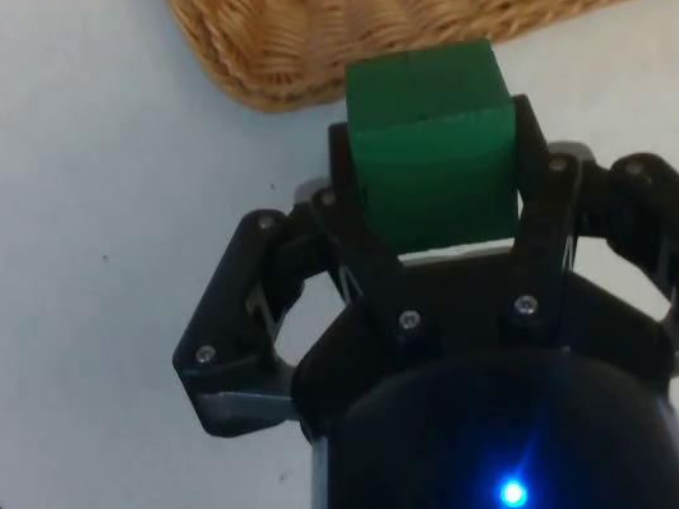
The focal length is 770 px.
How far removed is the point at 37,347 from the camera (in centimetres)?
50.4

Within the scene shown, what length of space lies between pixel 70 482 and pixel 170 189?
0.900 ft

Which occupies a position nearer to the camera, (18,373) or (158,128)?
(158,128)

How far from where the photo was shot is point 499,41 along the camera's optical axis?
33.1 centimetres

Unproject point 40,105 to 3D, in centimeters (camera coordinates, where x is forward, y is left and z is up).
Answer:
(40.7, 15.7, 7.8)

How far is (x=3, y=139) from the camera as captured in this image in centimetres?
41.9

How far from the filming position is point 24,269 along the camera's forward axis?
1.537ft

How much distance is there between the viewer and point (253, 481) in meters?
0.585

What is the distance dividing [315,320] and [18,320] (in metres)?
0.188

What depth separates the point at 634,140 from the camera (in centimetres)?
42.4

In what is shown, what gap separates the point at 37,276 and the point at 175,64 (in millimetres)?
167

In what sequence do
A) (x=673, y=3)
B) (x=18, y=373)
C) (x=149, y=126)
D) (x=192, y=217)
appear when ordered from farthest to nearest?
1. (x=18, y=373)
2. (x=192, y=217)
3. (x=149, y=126)
4. (x=673, y=3)

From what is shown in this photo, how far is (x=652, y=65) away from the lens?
40.0 cm

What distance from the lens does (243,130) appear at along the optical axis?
416 millimetres

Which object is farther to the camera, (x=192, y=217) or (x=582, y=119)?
(x=192, y=217)

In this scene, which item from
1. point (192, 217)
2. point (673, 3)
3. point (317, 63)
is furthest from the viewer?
point (192, 217)

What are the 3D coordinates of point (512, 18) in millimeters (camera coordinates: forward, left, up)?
(322, -71, 97)

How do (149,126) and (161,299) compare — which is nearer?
(149,126)

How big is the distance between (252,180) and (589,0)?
0.653 ft

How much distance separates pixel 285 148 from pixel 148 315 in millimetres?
149

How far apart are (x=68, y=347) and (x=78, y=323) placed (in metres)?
0.023

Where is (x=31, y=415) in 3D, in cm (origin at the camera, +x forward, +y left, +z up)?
(54.1, 21.4, -11.2)

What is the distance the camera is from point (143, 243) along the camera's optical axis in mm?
458
